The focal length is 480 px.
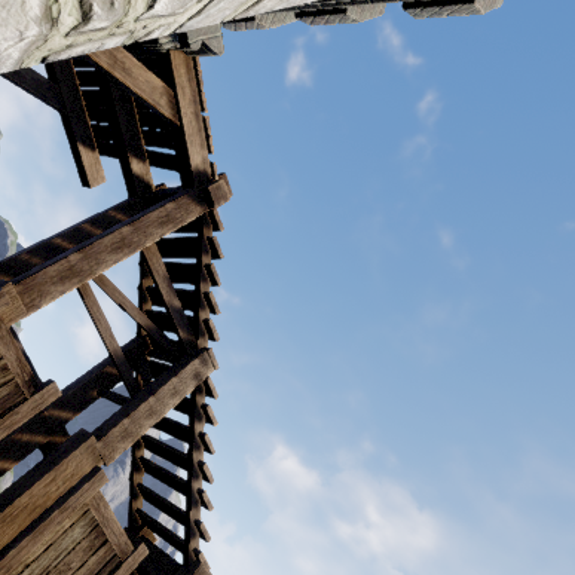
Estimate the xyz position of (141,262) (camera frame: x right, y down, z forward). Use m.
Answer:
(-2.36, -0.43, 7.34)

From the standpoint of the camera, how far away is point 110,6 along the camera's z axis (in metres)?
1.38

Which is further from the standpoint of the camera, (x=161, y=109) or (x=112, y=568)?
(x=161, y=109)

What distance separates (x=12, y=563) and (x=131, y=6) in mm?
4479

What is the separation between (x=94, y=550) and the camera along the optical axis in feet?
15.0

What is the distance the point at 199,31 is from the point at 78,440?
4.68m

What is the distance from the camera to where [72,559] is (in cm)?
441

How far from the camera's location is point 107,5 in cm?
137

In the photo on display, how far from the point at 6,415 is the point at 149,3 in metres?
3.58

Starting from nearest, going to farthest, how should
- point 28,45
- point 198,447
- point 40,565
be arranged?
point 28,45
point 40,565
point 198,447

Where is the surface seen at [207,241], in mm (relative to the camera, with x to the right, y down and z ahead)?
(-1157, -665, 6466)

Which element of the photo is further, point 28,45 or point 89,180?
point 89,180

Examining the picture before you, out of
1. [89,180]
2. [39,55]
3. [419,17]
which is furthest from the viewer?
[419,17]

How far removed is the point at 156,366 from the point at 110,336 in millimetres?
1738

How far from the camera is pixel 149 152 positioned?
6.89 meters

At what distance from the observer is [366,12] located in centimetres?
1049

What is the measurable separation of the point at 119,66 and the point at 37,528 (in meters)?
4.55

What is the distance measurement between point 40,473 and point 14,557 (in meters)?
1.02

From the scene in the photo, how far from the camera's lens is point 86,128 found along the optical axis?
7352mm

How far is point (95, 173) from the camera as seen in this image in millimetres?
7724

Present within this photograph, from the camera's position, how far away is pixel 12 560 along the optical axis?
12.9ft

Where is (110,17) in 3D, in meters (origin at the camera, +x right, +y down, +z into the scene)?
(-0.57, -0.87, 1.41)
